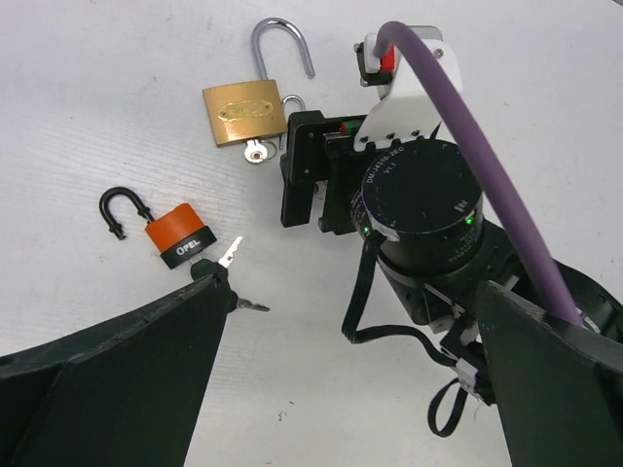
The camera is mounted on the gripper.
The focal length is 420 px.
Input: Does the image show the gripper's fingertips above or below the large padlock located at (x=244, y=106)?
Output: Below
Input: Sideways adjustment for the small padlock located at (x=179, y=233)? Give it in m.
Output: 0.152 metres left
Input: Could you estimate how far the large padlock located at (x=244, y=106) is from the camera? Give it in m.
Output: Approx. 0.380 metres
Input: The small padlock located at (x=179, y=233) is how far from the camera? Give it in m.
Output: Approx. 0.354 metres
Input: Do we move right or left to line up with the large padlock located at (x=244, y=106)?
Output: Left
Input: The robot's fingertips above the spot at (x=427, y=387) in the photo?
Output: Yes
